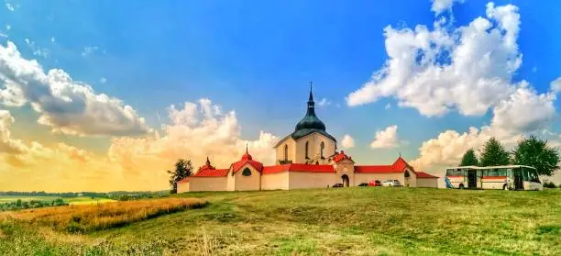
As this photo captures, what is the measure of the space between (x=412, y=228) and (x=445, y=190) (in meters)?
25.8

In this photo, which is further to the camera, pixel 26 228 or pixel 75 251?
pixel 26 228

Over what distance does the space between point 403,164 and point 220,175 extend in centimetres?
3386

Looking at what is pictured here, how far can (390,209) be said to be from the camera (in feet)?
104

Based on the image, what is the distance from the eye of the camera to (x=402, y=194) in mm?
42031

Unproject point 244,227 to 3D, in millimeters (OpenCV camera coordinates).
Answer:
(-2197, 6006, 25172)

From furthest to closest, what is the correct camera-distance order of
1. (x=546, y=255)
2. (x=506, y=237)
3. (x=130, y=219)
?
1. (x=130, y=219)
2. (x=506, y=237)
3. (x=546, y=255)

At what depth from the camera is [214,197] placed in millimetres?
57219

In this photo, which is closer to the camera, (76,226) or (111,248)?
(111,248)

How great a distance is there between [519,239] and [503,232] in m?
1.53

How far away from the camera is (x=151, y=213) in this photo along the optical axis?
3388cm

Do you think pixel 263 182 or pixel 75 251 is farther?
pixel 263 182

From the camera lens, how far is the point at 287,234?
2164 cm

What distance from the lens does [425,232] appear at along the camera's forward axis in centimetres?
2327

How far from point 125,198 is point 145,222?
3271 centimetres

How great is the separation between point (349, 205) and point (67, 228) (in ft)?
69.5

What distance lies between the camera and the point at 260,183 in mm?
76250

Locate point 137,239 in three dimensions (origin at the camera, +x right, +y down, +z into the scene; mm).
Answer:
(-7915, 6119, 22891)

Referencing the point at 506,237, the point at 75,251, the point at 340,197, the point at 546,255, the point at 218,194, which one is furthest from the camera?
the point at 218,194

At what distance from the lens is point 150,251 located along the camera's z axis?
571 inches

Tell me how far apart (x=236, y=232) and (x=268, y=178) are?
52.6 metres

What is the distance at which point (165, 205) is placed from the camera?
3684 cm

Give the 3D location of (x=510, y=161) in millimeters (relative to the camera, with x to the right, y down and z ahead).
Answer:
(42339, 6254, 76500)
